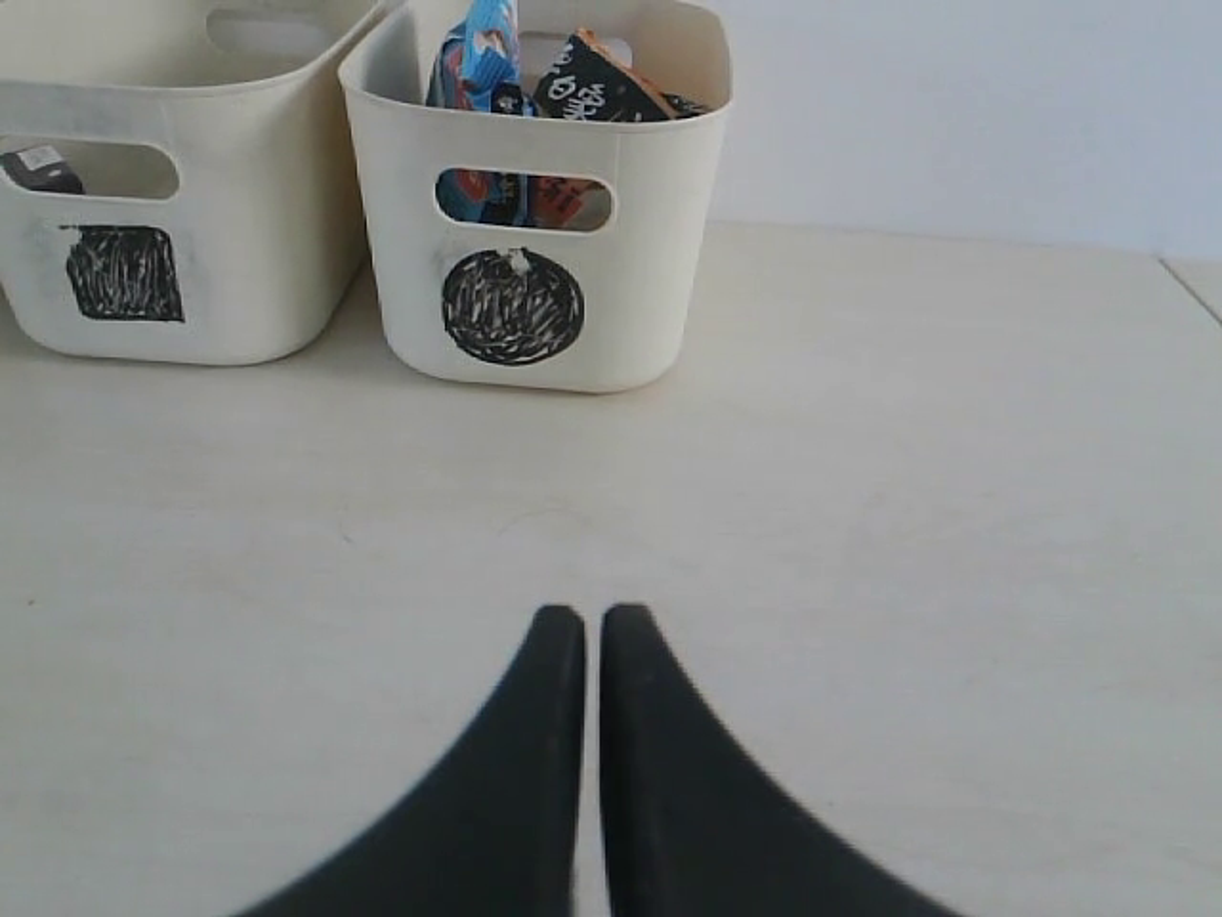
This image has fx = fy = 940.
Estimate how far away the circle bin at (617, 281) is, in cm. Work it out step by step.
Physical size ≈ 15.6 cm
Opposite edges: (365, 195), (709, 195)
Size in pixels = 709 - 365 = 344 px
Distance from the camera = focal length · physical size / size in pixels = 940 · 15.6 / 344 = 42.6 cm
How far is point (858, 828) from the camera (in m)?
0.29
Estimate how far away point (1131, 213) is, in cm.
63.4
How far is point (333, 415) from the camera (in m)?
0.45
